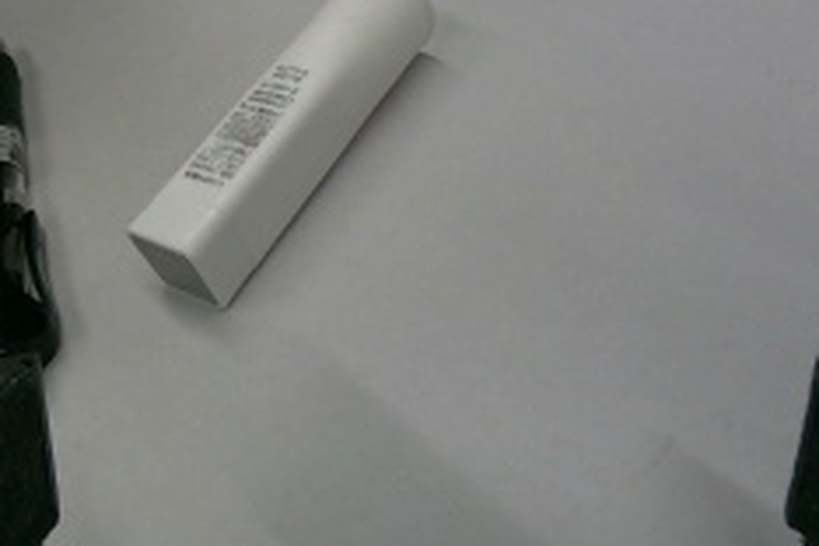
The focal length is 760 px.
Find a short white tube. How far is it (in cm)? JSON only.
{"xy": [211, 222], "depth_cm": 14.8}
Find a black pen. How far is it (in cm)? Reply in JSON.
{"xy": [19, 306], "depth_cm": 16.3}
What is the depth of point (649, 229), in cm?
14.4
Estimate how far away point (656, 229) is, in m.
0.143
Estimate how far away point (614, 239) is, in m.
0.144
